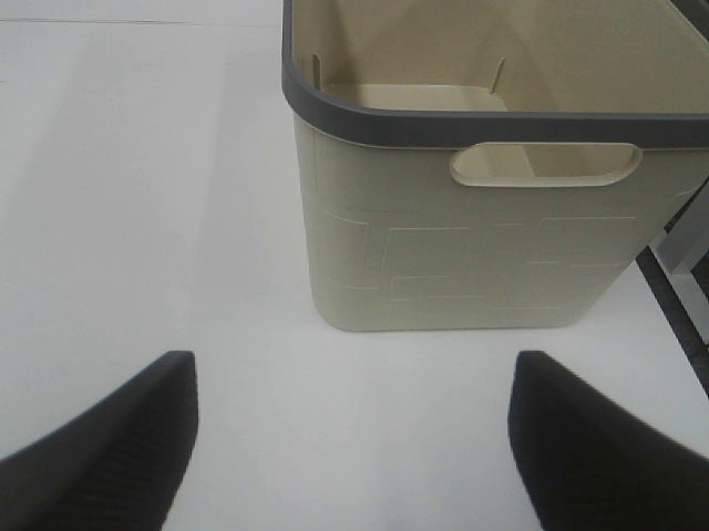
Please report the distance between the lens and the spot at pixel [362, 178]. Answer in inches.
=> 10.2 inches
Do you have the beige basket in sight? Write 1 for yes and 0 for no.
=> 1
